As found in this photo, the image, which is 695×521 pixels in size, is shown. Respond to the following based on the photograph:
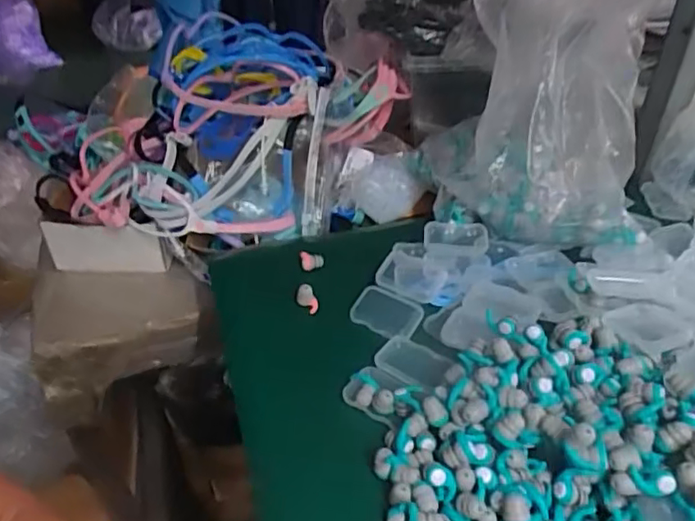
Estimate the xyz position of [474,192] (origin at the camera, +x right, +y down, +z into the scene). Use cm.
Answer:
(11.3, -6.1, 54.3)

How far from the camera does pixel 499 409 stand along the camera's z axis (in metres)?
0.371

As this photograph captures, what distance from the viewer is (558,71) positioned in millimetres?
495

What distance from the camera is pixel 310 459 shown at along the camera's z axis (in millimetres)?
409

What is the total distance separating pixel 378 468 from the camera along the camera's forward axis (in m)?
0.373

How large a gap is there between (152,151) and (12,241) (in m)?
0.754

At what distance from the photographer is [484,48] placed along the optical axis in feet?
2.062

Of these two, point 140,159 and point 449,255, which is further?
point 140,159

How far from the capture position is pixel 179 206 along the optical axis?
1.998 feet

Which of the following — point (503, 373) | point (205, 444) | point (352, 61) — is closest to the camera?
point (503, 373)

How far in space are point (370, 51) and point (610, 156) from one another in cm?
37.5

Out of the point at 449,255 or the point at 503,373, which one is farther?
the point at 449,255

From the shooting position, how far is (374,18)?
694mm

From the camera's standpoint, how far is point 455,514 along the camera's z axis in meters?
0.350

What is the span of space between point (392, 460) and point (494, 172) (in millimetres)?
259

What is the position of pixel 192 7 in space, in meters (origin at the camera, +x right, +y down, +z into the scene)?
(-0.371, -0.604, 1.412)

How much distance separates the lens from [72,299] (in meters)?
0.657

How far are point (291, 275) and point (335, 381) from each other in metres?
0.142

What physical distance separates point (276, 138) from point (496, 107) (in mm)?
238

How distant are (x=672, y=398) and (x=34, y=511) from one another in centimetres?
36.9

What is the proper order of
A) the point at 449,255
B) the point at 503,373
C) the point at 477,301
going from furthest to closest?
the point at 449,255 > the point at 477,301 > the point at 503,373

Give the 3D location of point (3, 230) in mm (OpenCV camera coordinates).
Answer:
(-732, -64, 1235)
